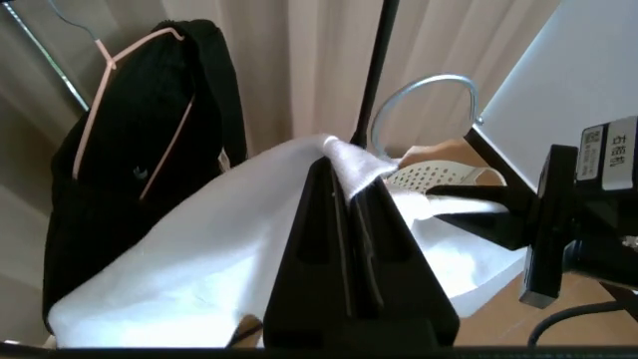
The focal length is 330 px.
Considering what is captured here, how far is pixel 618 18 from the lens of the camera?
39.92 inches

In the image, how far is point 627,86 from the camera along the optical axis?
106.2 cm

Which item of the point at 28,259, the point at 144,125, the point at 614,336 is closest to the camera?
the point at 144,125

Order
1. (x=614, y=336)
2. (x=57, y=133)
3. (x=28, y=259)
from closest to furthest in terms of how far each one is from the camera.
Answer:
(x=57, y=133)
(x=28, y=259)
(x=614, y=336)

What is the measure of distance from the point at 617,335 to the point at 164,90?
1.64 metres

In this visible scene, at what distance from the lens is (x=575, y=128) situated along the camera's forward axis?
1.25m

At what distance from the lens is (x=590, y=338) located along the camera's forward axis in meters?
1.16

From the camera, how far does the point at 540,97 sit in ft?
4.28

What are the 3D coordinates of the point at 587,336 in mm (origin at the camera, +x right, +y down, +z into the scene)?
(992, 576, 1169)

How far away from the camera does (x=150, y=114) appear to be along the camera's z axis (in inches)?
15.45

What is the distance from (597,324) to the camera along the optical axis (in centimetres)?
119.1

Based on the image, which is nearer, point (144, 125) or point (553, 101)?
point (144, 125)

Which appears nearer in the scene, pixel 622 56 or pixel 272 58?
pixel 272 58

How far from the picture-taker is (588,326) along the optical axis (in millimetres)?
1188

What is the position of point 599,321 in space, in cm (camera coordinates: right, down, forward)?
(105.6, 53.1, 119.1)

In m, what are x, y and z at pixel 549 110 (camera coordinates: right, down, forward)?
(0.952, -0.283, 1.304)

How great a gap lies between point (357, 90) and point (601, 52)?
900 mm

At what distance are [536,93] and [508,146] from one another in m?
0.29

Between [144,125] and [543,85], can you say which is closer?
[144,125]

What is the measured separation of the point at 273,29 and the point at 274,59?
0.07 m

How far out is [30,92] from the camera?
0.51 m

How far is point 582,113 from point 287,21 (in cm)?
121.2

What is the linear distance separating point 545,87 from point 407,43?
838 mm
